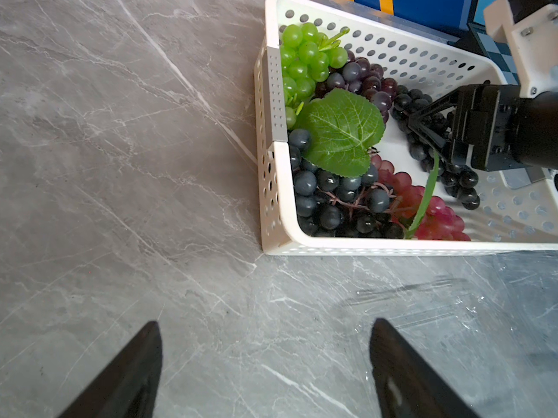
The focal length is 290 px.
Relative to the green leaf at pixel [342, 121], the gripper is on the left.
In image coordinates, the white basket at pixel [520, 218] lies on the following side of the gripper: right.
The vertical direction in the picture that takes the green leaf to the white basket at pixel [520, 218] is down.
